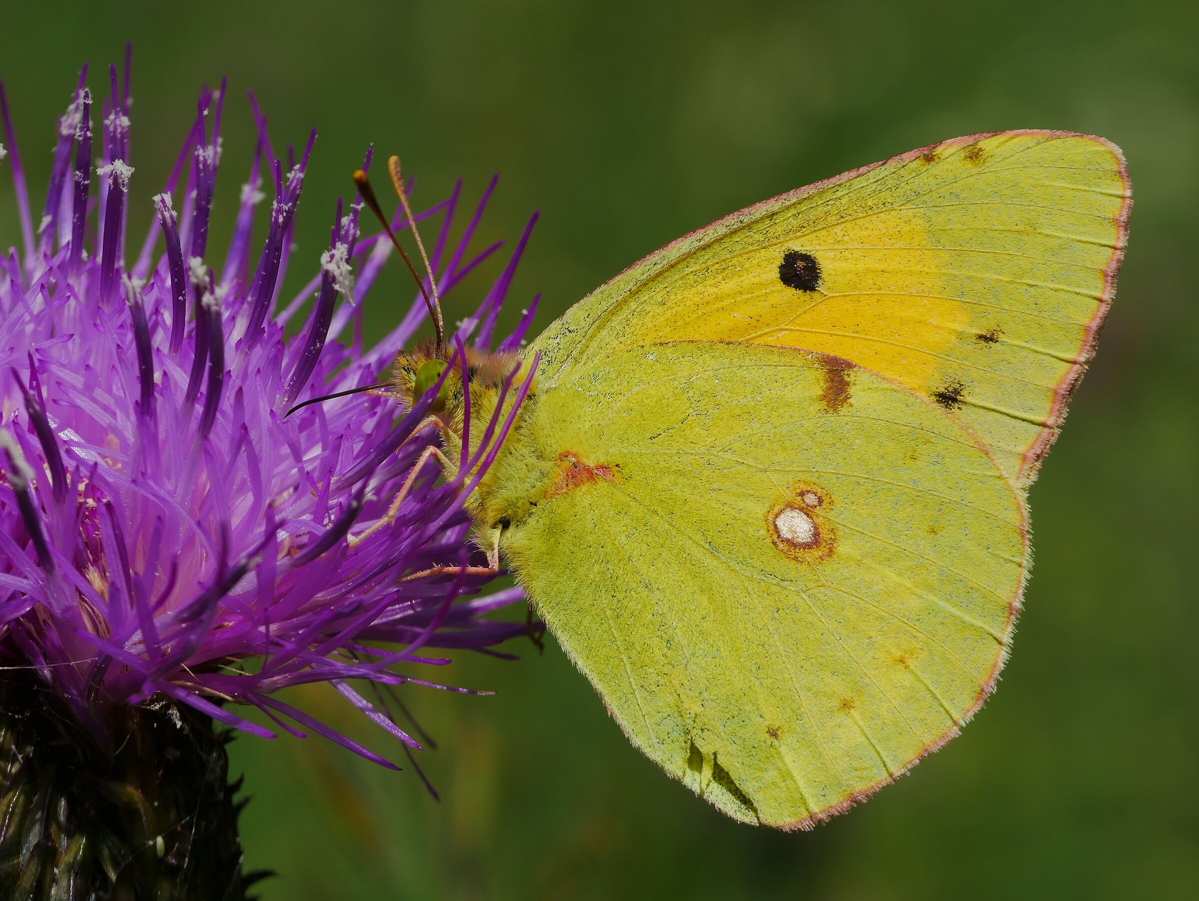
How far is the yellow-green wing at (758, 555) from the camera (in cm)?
16.6
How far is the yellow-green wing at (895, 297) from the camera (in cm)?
16.6
